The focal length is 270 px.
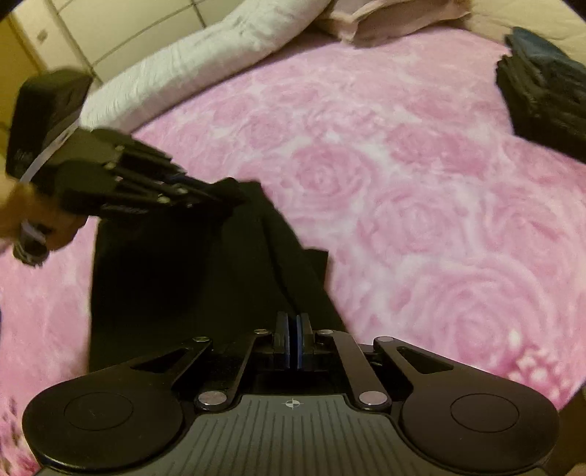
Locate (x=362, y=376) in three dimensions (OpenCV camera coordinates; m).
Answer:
(0.020, 0.033, 0.066)

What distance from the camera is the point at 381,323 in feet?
0.673

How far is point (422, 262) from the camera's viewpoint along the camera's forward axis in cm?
22.2

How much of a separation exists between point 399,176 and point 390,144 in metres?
0.067

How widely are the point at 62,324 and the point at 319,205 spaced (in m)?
0.471

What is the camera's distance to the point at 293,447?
42mm

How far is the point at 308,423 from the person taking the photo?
0.160ft

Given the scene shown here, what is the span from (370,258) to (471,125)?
30.7 centimetres

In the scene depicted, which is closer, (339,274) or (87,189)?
(87,189)

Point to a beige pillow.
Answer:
(395, 18)

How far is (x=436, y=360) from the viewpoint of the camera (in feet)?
0.230

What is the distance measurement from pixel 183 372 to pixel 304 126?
39.6 cm

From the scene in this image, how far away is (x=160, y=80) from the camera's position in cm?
51.1

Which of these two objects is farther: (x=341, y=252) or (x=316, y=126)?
(x=316, y=126)

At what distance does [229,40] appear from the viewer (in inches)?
18.53

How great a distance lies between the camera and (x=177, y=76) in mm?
514

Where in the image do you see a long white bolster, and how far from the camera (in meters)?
(204, 62), 0.506 meters

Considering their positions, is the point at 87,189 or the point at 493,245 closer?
the point at 87,189

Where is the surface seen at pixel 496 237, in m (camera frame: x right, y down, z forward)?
(0.212, -0.018, 0.212)
